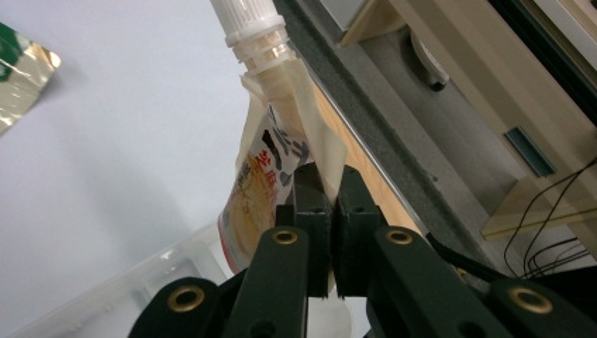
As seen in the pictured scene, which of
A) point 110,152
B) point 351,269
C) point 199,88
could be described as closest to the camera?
point 351,269

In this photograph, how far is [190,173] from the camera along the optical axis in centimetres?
33.3

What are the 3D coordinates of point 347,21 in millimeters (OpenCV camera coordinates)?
(242, -716, 1472)

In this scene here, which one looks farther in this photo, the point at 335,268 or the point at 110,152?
the point at 110,152

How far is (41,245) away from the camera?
255mm

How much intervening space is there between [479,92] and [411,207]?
20.89 inches

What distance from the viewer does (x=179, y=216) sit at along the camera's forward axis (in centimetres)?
31.0

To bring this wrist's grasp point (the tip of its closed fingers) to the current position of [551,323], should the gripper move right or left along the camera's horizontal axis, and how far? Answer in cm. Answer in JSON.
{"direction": "right", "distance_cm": 3.3}

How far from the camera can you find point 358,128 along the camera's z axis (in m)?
1.36

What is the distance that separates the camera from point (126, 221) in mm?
288

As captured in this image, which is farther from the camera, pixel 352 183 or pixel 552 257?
pixel 552 257

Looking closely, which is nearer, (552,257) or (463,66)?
(463,66)

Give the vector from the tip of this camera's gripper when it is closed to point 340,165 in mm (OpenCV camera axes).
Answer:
(4, -9, -21)

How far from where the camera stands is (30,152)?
27.9cm

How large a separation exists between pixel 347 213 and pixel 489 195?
1767 millimetres

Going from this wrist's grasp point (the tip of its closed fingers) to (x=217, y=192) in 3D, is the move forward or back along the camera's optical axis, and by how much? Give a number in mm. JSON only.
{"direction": "forward", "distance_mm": 224}

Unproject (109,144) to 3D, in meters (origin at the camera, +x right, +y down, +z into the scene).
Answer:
(-0.192, -0.026, 0.310)

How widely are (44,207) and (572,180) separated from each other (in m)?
1.46

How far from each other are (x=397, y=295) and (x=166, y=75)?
0.39 m

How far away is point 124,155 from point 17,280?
133 mm

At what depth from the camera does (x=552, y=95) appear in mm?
1031

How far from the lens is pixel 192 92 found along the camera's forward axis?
0.38 metres

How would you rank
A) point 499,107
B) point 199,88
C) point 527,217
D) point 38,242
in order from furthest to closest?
point 527,217 > point 499,107 > point 199,88 > point 38,242

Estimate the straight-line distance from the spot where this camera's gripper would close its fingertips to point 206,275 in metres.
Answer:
0.23

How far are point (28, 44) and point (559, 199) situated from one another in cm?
151.2

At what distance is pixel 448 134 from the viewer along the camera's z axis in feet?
5.31

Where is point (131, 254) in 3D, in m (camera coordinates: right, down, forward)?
(-0.152, 0.078, 0.279)
